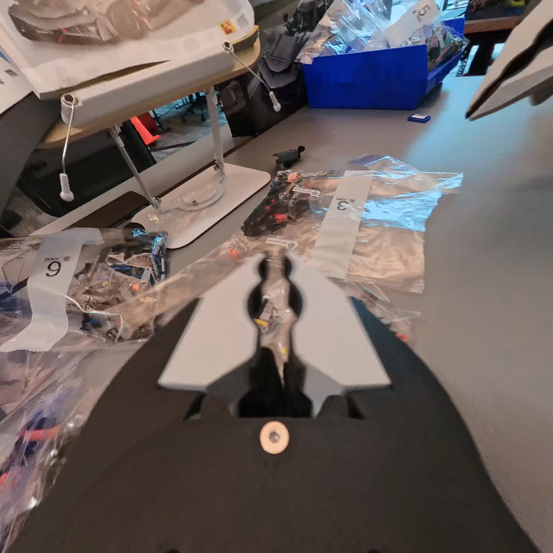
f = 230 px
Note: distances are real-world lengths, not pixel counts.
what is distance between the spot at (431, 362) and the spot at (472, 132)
~42.3 cm
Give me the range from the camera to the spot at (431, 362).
~18.2 cm
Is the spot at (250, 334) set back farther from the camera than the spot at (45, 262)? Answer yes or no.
no
